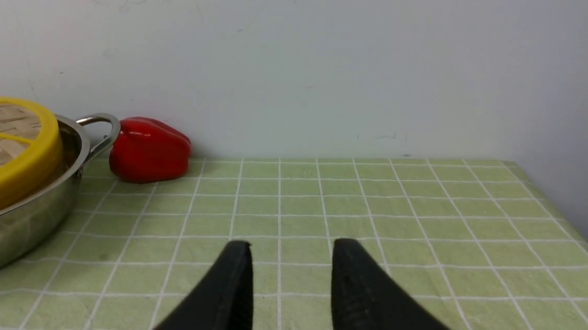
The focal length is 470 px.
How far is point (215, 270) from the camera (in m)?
0.10
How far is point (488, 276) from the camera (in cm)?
40.8
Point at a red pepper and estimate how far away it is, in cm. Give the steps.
Position in the image: (151, 152)
Opposite edges: (144, 182), (157, 121)
Apparent size = √((157 − 144)² + (182 − 121)²) = 62 px
True size ≈ 7.3 cm
Distance = focal length × true size / apparent size = 470 × 7.3 / 62 = 55.3 cm
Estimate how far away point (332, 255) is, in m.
0.43
